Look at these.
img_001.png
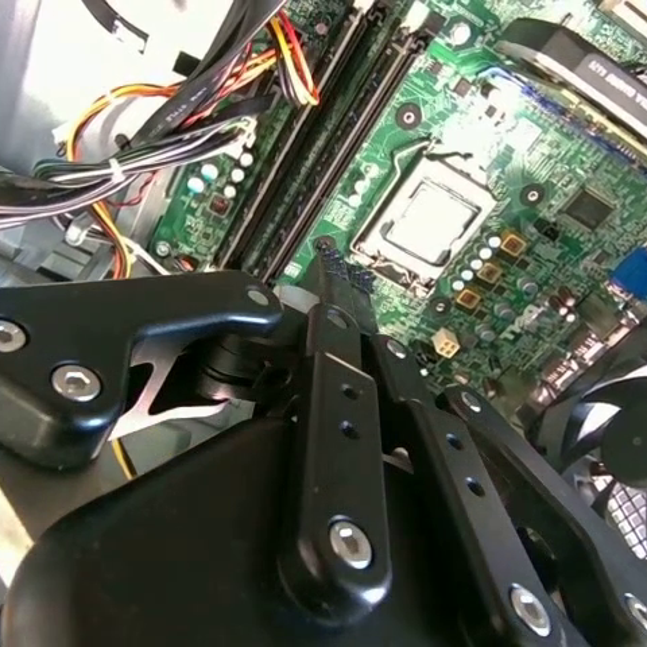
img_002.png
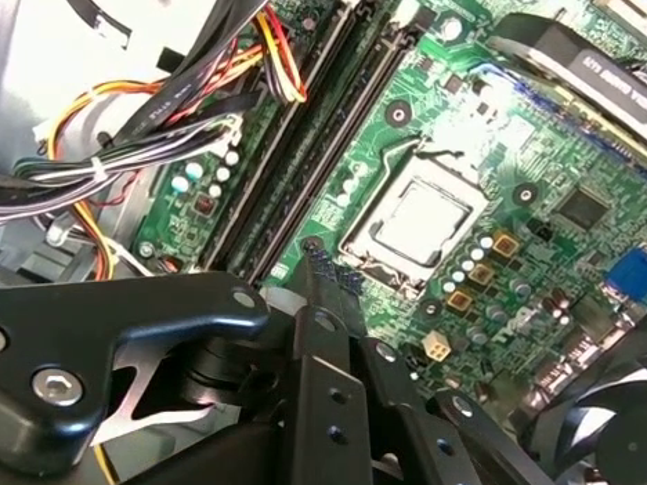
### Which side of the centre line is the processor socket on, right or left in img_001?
right

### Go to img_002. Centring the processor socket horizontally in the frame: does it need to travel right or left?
left

